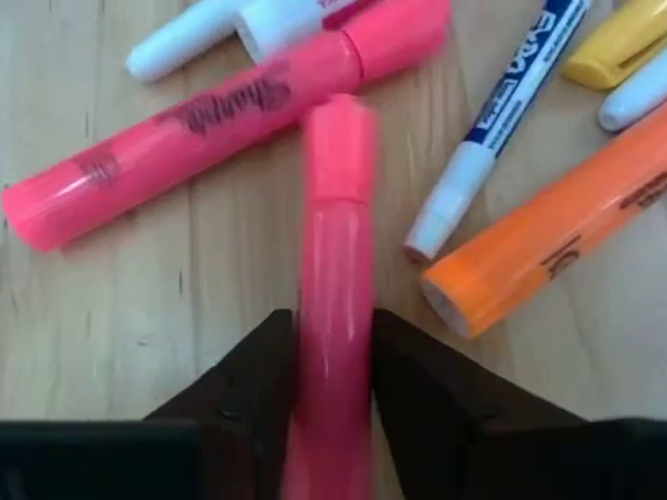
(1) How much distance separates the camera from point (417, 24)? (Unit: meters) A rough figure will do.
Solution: It's 0.12 m away.
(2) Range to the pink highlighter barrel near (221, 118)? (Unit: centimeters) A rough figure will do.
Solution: The camera is 11 cm from the pink highlighter barrel near (221, 118).
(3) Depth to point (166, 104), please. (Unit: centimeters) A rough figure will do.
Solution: Maybe 12 cm.
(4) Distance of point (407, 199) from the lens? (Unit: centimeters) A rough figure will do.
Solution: The depth is 12 cm.
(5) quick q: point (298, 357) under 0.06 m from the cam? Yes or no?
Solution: no
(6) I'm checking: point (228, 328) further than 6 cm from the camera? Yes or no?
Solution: yes
